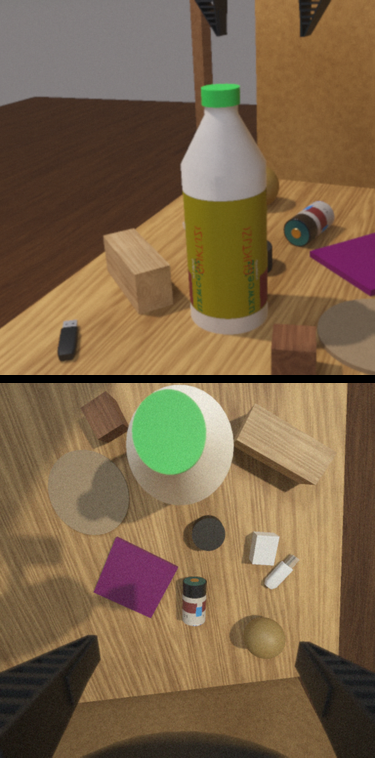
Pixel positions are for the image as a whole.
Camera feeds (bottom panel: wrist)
Is the gripper lined up with the tile at (135,577) to within 5 cm?
Answer:
No.
Left or right: which way must the jaws travel to line up with the plug at (280,571)?
Answer:
Right.
How much does the wrist need to advance for the fingertips to be even with the tile at (135,577)?
Answer:
22.6 cm.
How far in front of the end effector tip, along its axis, is the cylinder at (208,533)?
Answer:
20.7 cm.
how far should the hand go to the side and up or down to be in front of the cylinder at (208,533)
Answer:
Right 1.2 cm, then up 0.9 cm.
What is the distance between the camera and the bottle at (179,445)?
Answer:
9.7 cm.
